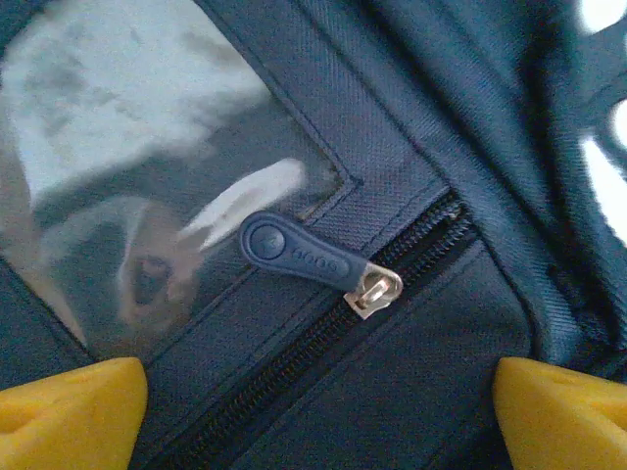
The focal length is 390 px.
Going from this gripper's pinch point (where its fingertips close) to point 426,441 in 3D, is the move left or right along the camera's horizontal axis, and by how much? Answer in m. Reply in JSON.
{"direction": "right", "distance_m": 0.027}

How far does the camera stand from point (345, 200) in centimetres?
9.4

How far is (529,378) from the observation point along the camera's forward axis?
8.0 cm

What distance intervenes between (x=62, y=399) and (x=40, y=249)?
1.76 inches

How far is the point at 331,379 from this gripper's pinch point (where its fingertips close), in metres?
0.004

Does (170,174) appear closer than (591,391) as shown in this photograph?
No

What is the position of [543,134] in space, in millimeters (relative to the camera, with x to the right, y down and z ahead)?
(58, -26, 97)

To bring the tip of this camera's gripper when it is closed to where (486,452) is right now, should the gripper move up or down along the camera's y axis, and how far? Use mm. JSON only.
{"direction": "down", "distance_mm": 20}

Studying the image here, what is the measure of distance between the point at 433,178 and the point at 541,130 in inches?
1.22

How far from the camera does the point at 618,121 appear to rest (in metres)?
0.096

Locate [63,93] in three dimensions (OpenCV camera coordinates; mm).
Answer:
(-64, -37, 98)

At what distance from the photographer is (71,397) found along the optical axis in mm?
70

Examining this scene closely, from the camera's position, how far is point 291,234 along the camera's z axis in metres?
0.090

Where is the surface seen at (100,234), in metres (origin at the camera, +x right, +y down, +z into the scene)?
(-0.053, -0.001, 0.097)

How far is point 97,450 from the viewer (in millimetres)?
74

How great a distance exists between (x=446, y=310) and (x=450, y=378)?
0.68 inches

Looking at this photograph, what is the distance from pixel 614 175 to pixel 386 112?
5.8 cm

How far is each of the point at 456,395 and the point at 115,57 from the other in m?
0.121

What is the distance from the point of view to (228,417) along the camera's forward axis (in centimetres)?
9.3

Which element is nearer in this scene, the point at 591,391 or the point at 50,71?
the point at 591,391

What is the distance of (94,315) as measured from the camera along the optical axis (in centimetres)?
9.6

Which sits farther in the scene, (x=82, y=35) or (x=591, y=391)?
(x=82, y=35)

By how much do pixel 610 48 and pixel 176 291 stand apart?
0.409ft

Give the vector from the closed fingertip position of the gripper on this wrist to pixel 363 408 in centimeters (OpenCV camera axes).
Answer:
(1.1, 0.8, 0.1)

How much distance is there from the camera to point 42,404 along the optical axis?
0.228 feet
